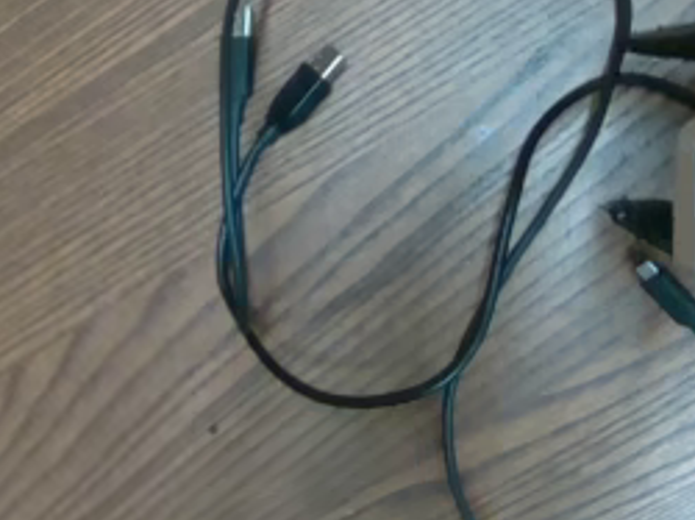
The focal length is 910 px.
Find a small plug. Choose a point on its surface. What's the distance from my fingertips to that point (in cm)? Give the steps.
Where the fingertips would meet: at (363, 505), depth ≈ 9.5 cm
Small plug: at (304, 90), depth ≈ 37.6 cm
Forward = object depth - fingertip depth = 37.6 - 9.5 = 28.1 cm
Right of the fingertips ≈ -2.7 cm
Down from the fingertips ≈ -7.3 cm
Straight-line distance = √(forward² + right² + down²) = √(28.1² + (-2.7)² + (-7.3)²) = 29.2 cm
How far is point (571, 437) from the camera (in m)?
0.358
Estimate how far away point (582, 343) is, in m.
0.360
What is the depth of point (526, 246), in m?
0.365
